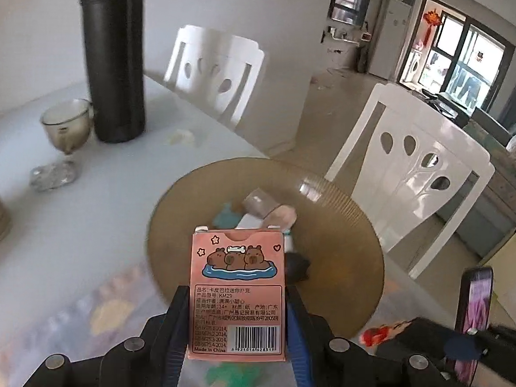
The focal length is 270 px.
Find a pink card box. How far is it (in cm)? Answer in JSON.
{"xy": [238, 295], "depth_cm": 10.7}
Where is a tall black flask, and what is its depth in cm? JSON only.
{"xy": [114, 46], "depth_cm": 33.0}
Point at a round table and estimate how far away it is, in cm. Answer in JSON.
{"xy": [70, 193], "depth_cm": 38.4}
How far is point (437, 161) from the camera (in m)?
0.504
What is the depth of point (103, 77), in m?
0.370
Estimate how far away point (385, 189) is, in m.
0.623
